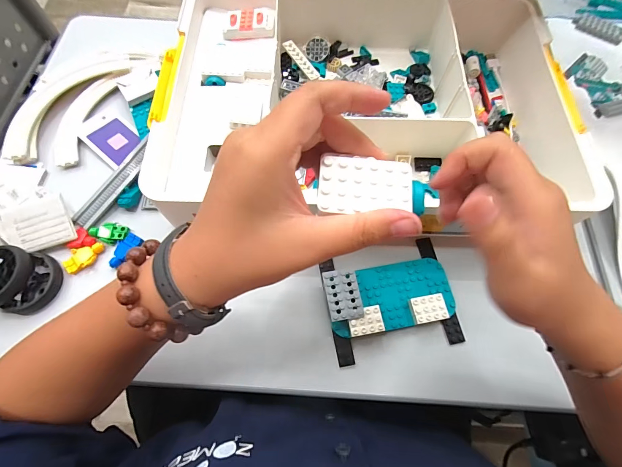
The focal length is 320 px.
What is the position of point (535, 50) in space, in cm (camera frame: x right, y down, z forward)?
(26.3, -21.4, 37.6)

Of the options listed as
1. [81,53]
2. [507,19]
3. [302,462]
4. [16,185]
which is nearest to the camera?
[302,462]

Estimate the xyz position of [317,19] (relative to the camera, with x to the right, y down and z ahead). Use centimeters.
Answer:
(0.9, -29.1, 43.7)

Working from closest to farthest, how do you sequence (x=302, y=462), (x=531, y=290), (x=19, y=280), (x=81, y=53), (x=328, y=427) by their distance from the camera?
(x=531, y=290) → (x=302, y=462) → (x=328, y=427) → (x=19, y=280) → (x=81, y=53)

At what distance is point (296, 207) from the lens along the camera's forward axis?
0.492 ft

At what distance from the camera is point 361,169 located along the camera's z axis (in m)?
0.17

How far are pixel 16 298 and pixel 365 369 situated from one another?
0.34m

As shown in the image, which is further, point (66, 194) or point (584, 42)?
point (584, 42)

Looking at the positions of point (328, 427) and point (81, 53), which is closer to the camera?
point (328, 427)

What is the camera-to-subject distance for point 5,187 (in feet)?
1.13

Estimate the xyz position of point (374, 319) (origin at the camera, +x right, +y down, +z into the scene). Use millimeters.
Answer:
(60, 81, 302)

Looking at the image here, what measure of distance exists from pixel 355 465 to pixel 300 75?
1.389 feet

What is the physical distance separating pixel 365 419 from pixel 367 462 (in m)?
0.09

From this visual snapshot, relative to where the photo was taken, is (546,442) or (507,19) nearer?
(507,19)

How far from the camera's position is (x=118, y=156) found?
38.8cm

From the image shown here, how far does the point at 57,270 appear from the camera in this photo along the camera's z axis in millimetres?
325

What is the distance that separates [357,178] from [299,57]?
13.33 inches

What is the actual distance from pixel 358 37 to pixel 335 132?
0.37 m

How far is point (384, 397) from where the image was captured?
296mm

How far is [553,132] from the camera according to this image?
347mm

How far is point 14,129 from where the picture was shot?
380 mm

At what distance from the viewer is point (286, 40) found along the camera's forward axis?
0.44 meters

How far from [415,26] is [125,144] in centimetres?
41.4
